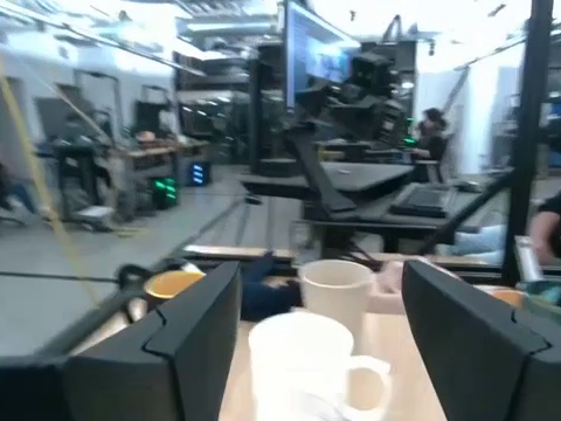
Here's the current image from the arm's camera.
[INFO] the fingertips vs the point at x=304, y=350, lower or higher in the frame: higher
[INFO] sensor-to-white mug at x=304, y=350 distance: 0.330 m
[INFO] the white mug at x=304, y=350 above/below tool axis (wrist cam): 0.169 m down
